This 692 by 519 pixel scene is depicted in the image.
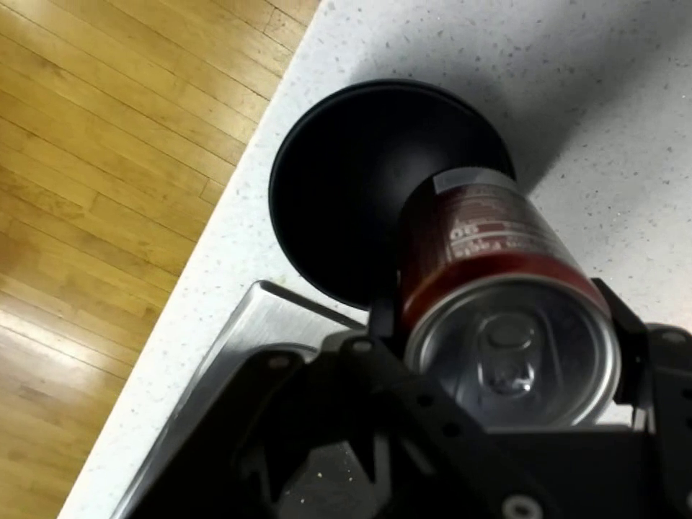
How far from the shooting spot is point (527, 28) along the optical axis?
25.9 centimetres

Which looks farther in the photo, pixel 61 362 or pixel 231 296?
pixel 61 362

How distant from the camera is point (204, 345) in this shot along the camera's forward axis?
38.0 cm

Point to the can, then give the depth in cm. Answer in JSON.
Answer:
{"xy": [490, 223], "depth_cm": 14.9}

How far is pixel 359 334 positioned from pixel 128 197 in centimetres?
125.7

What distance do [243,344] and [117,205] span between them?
3.395 feet

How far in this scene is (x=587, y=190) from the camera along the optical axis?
0.297 metres

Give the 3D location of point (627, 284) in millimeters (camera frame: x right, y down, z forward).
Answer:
(180, 16, 325)

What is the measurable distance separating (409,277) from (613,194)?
208mm

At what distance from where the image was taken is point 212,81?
1.123 meters

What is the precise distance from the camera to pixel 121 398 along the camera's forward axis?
1.336 feet

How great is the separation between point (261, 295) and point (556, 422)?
0.795 feet

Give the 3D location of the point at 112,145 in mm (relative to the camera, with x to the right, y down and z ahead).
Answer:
(-512, -252, 1214)

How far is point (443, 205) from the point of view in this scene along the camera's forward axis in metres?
0.171

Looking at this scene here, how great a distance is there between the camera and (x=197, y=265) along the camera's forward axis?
34.9 centimetres

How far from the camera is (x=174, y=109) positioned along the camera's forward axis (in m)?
1.159

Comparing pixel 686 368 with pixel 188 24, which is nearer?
pixel 686 368

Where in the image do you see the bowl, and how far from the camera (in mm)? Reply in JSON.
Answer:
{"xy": [357, 172], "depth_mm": 277}

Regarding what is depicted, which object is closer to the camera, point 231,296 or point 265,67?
point 231,296
